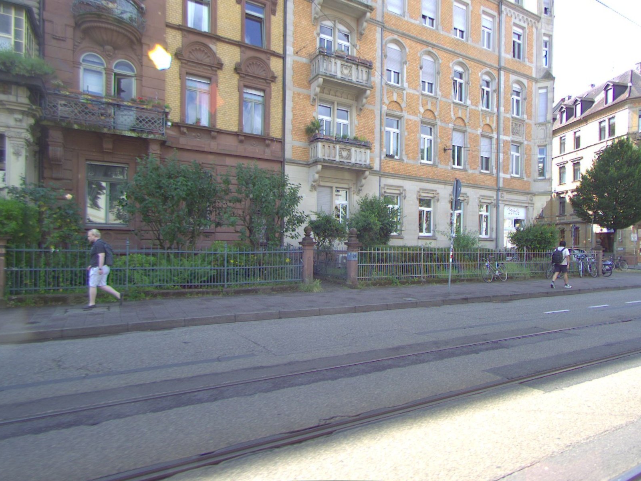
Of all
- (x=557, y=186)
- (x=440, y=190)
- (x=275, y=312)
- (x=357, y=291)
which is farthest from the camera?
(x=557, y=186)

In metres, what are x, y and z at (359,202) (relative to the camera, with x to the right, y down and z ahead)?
(1.92, -1.79, 19.32)

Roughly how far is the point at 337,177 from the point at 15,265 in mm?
13220

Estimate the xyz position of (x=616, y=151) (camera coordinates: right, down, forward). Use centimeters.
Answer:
(2088, -601, 2685)

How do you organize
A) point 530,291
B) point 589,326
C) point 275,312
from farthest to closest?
point 530,291
point 275,312
point 589,326

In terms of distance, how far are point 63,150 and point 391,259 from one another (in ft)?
39.7

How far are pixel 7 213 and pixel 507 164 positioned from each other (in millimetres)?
25686

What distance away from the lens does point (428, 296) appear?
36.4 feet

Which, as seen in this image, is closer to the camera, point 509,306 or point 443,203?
point 509,306

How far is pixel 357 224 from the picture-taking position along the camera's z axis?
44.6 feet

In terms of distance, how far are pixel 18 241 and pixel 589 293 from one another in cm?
1609

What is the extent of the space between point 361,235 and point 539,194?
18.8 meters

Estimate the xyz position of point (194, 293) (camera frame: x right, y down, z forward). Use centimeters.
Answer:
(-328, 134, 1053)

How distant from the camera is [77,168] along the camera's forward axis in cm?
1459

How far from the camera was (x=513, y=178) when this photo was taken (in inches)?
1014

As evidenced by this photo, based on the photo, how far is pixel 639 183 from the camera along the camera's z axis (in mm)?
25059

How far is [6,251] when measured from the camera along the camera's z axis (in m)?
9.09

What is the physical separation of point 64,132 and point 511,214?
24.9 m

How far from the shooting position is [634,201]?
24.8 meters

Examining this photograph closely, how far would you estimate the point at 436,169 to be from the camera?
22702 mm

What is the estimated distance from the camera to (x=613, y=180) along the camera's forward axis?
84.7ft

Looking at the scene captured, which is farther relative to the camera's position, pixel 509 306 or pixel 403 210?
pixel 403 210
